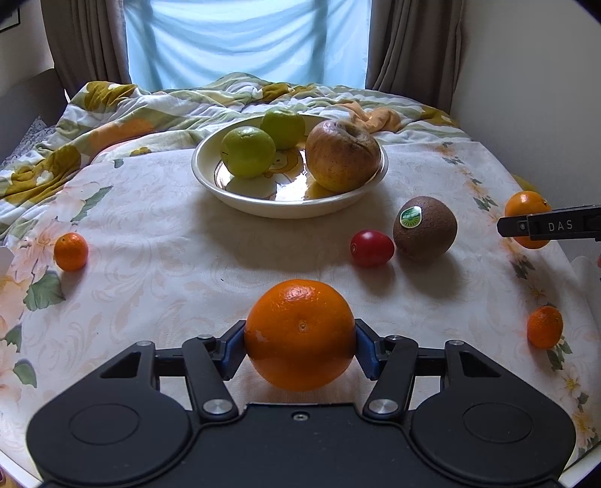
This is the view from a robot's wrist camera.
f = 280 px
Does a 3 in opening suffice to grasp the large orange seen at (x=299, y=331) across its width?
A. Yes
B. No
A. Yes
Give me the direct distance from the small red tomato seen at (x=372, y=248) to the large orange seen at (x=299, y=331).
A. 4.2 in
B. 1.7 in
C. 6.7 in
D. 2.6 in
A. 4.2 in
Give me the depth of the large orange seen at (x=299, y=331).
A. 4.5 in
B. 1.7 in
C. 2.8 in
A. 4.5 in
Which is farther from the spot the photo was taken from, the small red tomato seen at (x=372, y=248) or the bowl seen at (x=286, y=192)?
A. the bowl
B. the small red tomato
A. the bowl
